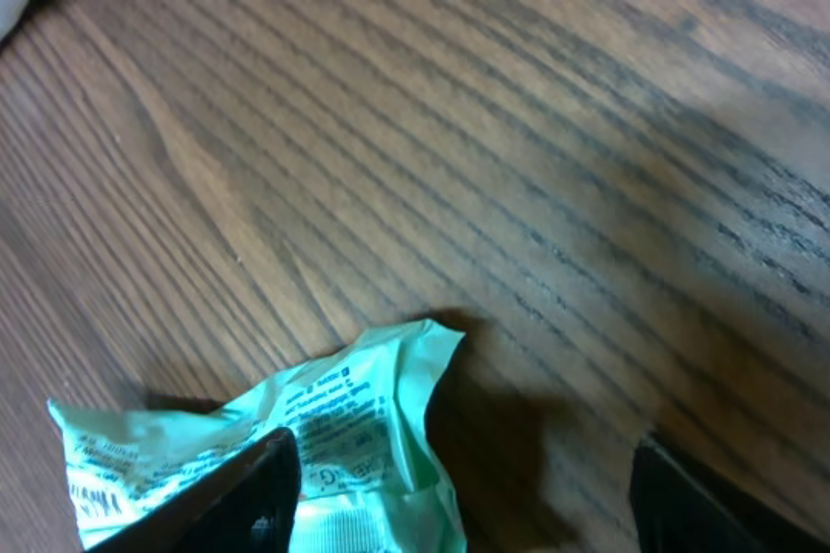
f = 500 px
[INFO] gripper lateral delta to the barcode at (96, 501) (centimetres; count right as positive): -9.0
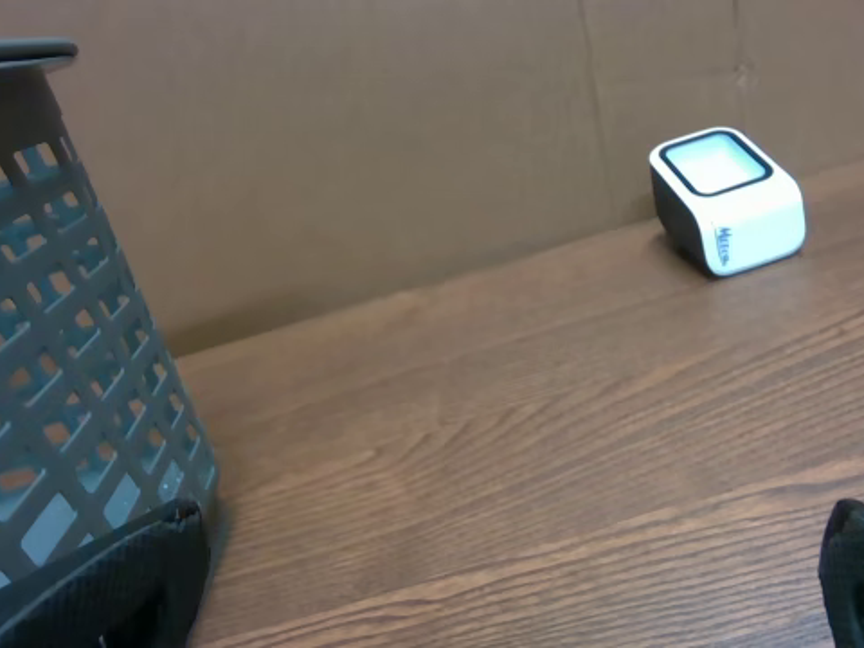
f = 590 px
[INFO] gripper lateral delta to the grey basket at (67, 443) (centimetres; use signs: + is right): -18.0
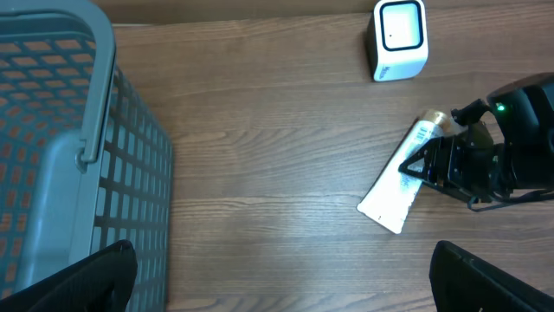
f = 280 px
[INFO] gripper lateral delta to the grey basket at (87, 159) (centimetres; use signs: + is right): -15.4
